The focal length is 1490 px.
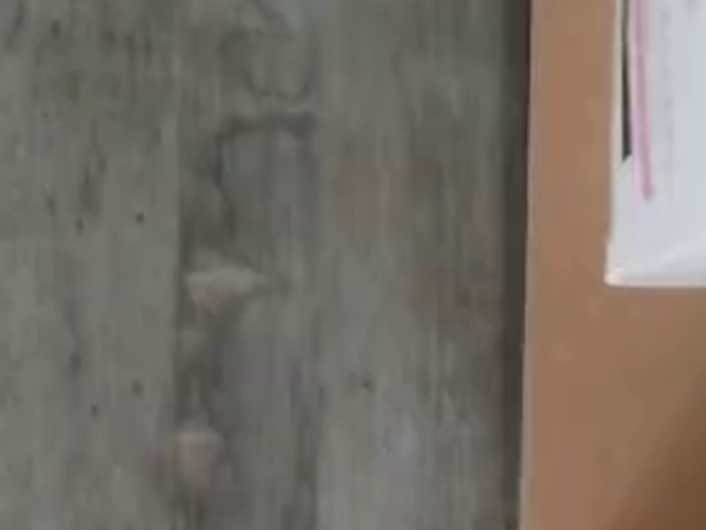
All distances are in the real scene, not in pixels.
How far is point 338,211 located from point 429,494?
85 millimetres

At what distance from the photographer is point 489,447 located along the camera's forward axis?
426 millimetres

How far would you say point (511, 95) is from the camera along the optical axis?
0.434m

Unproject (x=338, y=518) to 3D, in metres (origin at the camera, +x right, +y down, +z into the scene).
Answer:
(-0.004, 0.072, 0.424)

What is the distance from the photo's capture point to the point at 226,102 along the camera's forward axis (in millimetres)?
434

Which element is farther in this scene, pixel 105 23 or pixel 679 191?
pixel 105 23

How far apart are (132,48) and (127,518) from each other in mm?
133

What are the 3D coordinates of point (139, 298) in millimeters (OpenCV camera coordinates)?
(-60, 9, 428)

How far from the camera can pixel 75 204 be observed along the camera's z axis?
16.95 inches

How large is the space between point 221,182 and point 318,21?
55 mm

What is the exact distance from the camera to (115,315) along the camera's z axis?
1.404 ft

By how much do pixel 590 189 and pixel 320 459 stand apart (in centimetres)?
11.8

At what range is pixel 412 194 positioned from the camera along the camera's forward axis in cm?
43.2

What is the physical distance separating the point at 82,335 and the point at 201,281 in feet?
0.118

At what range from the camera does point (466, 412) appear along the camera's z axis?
42.7 centimetres

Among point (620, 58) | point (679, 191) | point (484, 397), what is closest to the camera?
point (679, 191)

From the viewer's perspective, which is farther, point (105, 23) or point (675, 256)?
point (105, 23)

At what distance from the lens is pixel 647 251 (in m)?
0.304

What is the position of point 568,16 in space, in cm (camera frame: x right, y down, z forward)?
(5.3, -6.2, 36.7)

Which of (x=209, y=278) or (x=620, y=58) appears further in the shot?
(x=209, y=278)

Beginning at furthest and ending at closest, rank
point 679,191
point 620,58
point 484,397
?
1. point 484,397
2. point 620,58
3. point 679,191

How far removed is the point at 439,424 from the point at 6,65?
6.28 inches

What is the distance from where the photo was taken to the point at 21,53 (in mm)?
434
